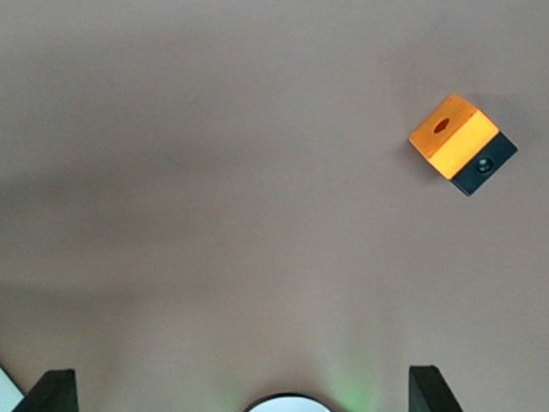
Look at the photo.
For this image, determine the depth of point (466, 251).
70.8 centimeters
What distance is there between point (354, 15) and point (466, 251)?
32.7 centimeters
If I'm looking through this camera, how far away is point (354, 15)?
57.7 centimeters
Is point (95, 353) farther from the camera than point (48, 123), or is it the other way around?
point (95, 353)
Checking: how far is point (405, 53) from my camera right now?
59.7 centimeters
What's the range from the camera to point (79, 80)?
59.0 centimeters
